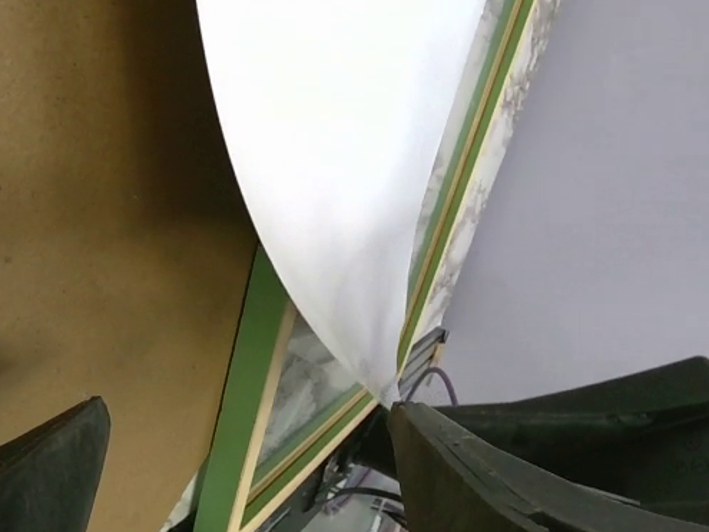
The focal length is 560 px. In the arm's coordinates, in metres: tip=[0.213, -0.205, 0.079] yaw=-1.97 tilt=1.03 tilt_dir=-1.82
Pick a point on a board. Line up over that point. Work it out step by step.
Board: pixel (2, 210)
Spot straight below the gripper: (82, 334)
Gap right in the picture ≈ -0.011 m
Gap up in the picture ≈ 0.049 m
Picture right, in the arm's axes = (cos(yaw), sin(yaw)) = (cos(-1.97), sin(-1.97)) = (-0.389, -0.921)
Picture up, in the arm's axes = (-sin(yaw), cos(yaw)) = (0.921, -0.389)
Move = gap right · picture right + gap up · picture up = -0.011 · (-0.389, -0.921) + 0.049 · (0.921, -0.389) = (0.049, -0.009) m
Goal = tip + move = (0.213, -0.205) + (0.049, -0.009) = (0.262, -0.214) m
Length of the move = √(0.049² + (-0.009)²) = 0.050 m
Lined up before the move (within 0.02 m)? 0.050 ≥ 0.02, so no
